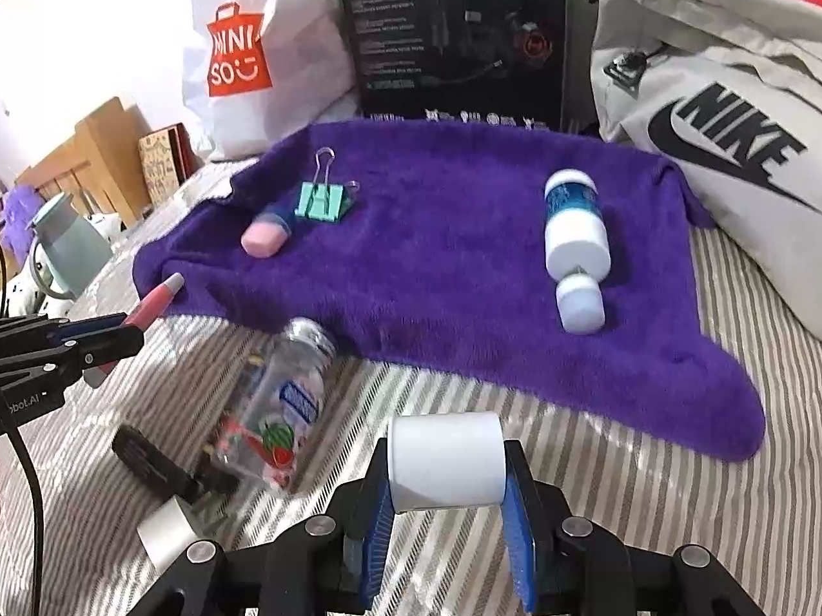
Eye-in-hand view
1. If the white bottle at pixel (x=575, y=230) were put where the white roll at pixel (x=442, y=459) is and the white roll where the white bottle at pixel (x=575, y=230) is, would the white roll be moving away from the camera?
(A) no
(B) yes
B
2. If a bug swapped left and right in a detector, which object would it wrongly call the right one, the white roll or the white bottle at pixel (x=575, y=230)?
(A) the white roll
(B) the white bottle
A
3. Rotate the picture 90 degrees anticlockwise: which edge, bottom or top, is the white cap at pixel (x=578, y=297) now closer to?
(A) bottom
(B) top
B
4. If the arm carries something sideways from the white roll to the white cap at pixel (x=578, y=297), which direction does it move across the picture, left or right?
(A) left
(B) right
B
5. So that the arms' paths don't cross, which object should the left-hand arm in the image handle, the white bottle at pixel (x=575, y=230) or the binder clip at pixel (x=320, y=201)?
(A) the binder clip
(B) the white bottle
A
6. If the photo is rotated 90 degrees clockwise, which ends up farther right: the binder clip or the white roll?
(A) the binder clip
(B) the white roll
A
